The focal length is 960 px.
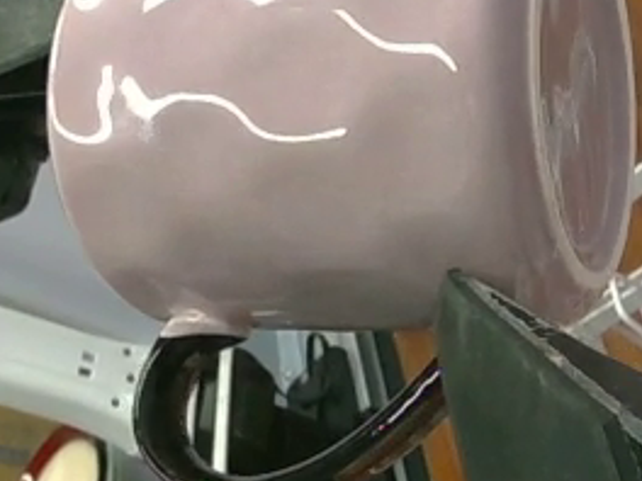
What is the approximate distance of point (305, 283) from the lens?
0.16 meters

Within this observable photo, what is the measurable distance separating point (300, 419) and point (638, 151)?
0.941ft

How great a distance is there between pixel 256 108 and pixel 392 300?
3.7 centimetres

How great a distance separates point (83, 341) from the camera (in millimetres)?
607

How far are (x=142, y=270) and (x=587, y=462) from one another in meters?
0.10

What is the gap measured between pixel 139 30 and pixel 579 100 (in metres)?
0.08

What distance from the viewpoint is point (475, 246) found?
14.4 cm

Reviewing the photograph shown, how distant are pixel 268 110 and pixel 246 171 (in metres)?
0.01

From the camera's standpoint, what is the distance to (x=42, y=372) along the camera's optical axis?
0.58 meters

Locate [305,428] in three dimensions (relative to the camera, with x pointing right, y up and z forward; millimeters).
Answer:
(-13, -131, 684)

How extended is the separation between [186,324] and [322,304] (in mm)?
29

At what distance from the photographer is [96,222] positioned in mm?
170

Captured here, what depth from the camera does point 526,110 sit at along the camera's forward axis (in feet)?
0.45

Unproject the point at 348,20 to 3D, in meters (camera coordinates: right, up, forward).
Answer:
(0.004, 0.033, 0.141)

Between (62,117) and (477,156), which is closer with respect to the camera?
(477,156)

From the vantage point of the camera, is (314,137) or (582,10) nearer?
(314,137)

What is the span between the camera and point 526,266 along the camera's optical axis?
0.15 metres

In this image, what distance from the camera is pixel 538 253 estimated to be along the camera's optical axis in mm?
146

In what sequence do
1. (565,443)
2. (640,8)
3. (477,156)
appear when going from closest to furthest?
(565,443), (477,156), (640,8)

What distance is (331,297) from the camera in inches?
6.28

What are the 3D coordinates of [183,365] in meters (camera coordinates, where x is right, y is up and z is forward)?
(-0.026, -0.024, 0.182)

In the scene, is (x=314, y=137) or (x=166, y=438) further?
(x=166, y=438)

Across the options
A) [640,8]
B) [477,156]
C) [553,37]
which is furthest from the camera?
[640,8]
